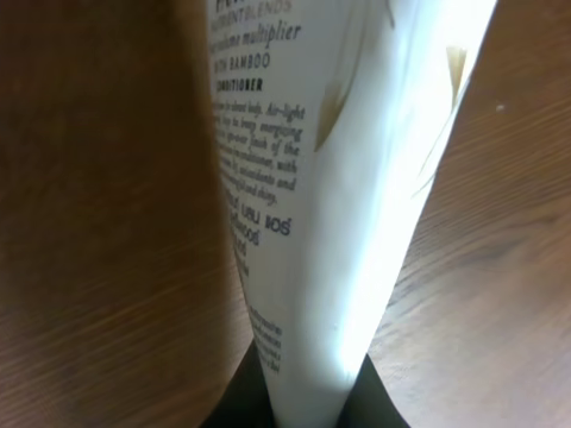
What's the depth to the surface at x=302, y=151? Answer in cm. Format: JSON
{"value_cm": 5.9}
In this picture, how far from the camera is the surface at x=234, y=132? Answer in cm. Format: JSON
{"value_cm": 7.0}
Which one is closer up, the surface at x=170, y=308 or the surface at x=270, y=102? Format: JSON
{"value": "surface at x=270, y=102"}
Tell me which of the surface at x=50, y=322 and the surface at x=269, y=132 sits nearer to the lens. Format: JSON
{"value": "surface at x=269, y=132"}
